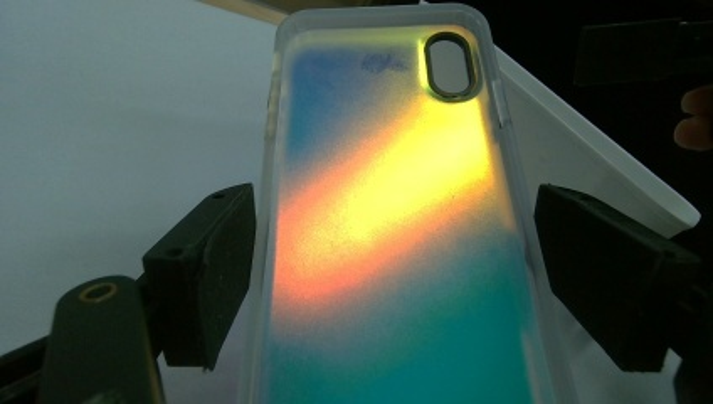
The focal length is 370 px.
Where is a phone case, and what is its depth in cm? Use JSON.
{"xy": [397, 317], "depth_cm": 7.8}
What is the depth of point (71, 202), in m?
0.142
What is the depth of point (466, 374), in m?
0.073
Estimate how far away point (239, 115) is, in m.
0.238
